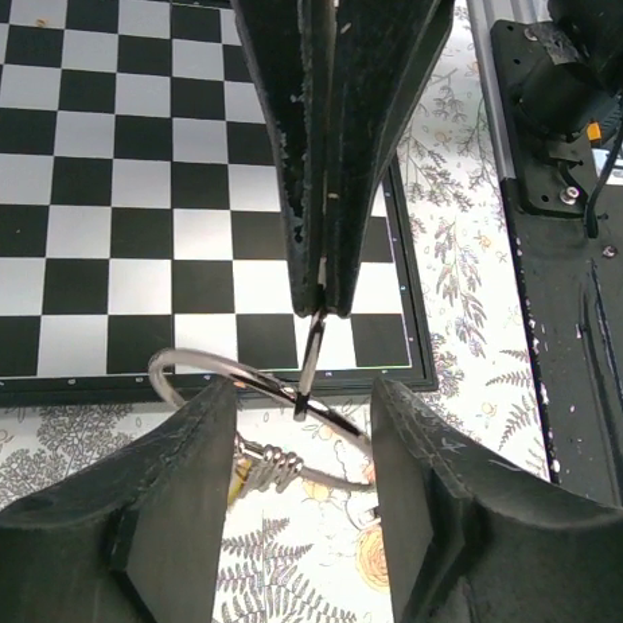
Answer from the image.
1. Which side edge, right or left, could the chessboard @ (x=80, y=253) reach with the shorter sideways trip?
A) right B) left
B
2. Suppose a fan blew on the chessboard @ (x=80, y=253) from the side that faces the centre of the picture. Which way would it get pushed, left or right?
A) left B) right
A
